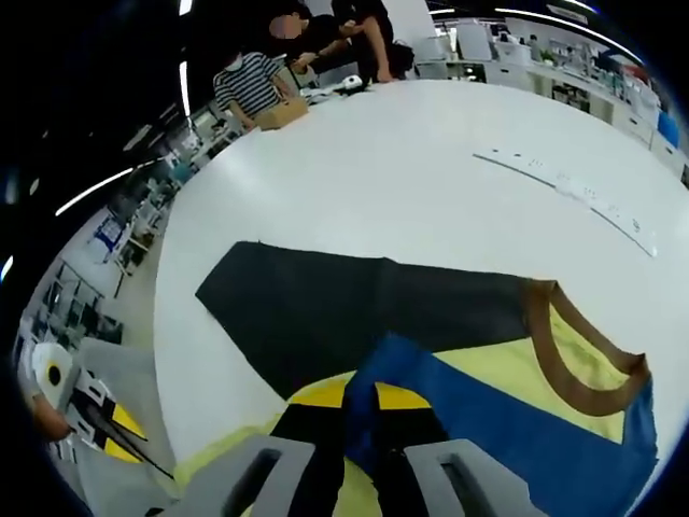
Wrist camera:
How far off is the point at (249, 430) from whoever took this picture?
14.3 cm.
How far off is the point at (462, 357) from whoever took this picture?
13.3 cm.
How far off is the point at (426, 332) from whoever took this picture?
15.2 cm.
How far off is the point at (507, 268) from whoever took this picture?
15.6 cm.
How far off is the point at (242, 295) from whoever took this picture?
23.6 cm.
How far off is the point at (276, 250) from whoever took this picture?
26.0 cm.
